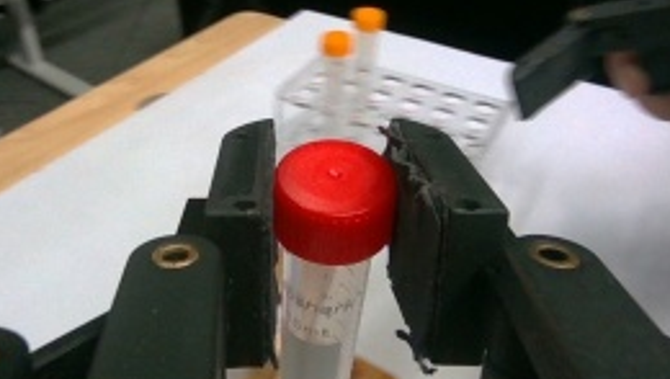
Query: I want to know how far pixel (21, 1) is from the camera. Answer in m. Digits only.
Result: 1.586
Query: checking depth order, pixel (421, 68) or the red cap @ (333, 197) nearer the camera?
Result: red cap @ (333, 197)
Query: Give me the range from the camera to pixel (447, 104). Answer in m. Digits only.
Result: 0.412
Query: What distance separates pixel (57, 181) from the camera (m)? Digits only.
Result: 0.424
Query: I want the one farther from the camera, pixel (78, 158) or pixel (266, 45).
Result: pixel (266, 45)
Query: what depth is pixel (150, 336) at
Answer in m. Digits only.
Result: 0.053
